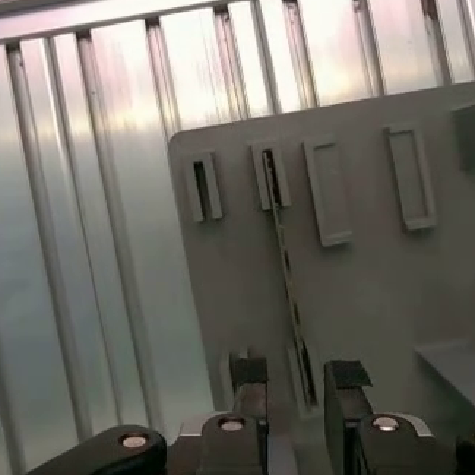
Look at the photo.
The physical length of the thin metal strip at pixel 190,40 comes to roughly 6.5 cm.
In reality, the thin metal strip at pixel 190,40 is 2.9 cm wide.
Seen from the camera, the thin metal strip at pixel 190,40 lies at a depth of 33.0 cm.
